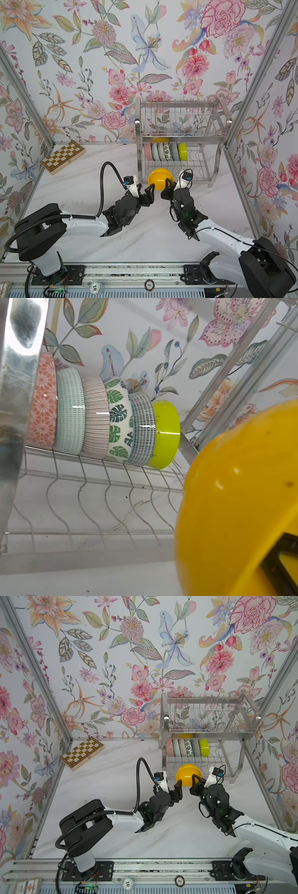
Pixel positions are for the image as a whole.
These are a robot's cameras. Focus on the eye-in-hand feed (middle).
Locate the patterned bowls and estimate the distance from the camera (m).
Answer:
(71, 413), 0.301 m

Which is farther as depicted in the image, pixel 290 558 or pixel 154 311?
pixel 154 311

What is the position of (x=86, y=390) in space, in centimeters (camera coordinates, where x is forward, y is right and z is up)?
(32.7, -8.2, 6.7)

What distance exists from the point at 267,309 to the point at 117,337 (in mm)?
273

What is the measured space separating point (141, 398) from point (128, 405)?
0.048 m

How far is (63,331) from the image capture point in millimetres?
481

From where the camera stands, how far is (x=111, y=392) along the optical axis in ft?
1.149

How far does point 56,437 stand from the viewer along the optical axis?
0.311 m

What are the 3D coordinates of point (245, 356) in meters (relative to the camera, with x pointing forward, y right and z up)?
(0.680, 0.239, 0.210)

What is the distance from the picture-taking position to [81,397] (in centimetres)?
30.5

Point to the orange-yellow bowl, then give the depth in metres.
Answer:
(278, 492), 0.067 metres

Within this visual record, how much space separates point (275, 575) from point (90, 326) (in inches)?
19.33

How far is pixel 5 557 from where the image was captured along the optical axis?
175 millimetres

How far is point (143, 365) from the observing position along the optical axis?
0.592 meters

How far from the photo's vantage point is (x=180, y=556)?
0.300ft

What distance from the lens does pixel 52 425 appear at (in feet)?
0.944

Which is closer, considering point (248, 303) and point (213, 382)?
point (213, 382)

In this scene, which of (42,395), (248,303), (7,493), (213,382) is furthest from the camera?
(248,303)

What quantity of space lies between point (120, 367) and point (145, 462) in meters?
0.264

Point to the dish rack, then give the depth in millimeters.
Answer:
(13, 405), 140 millimeters
